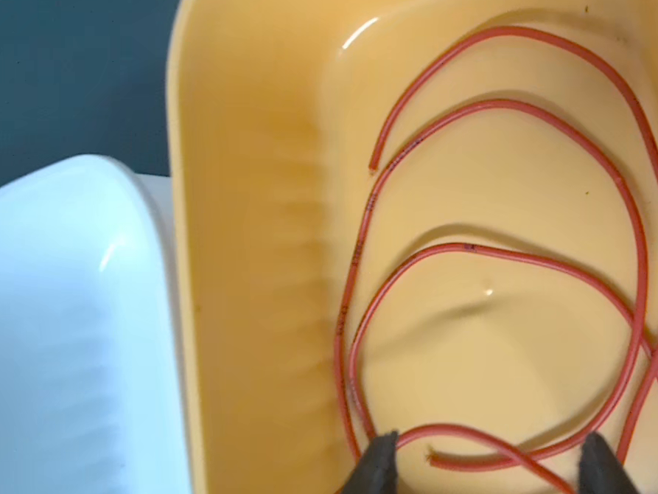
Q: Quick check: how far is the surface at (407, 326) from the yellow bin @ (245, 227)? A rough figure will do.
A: Estimated: 3 inches.
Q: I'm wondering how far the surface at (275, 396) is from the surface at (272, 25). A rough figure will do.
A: Roughly 5 inches in a straight line.
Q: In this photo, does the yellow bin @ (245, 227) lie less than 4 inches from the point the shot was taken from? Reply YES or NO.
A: NO
